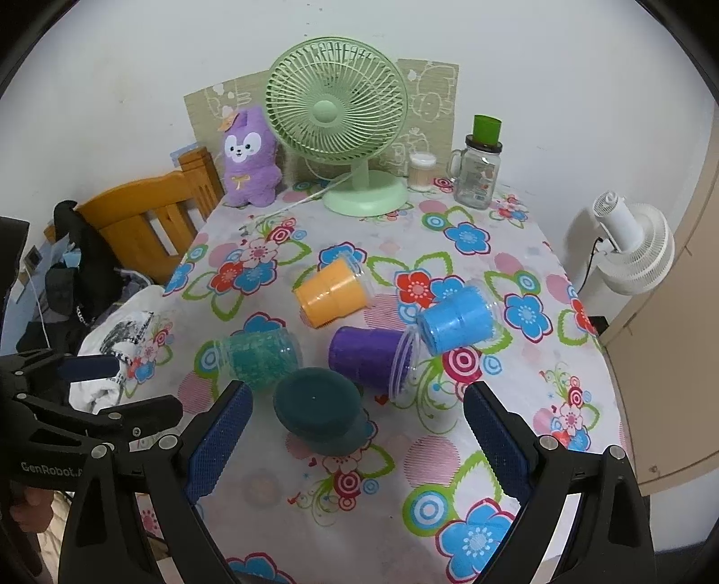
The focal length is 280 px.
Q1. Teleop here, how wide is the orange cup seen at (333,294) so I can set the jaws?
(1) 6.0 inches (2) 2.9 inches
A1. 2

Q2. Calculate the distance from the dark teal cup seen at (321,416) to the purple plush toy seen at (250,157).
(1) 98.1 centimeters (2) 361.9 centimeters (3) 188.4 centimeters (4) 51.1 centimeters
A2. 4

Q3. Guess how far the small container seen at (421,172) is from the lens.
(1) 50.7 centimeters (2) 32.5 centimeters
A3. 1

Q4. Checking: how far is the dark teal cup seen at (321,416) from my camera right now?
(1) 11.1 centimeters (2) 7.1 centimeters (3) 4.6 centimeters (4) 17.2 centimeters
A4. 4

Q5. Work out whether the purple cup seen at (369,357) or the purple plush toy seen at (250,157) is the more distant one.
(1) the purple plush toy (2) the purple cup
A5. 1

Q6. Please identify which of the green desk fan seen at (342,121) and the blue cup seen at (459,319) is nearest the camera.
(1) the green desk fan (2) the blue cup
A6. 2

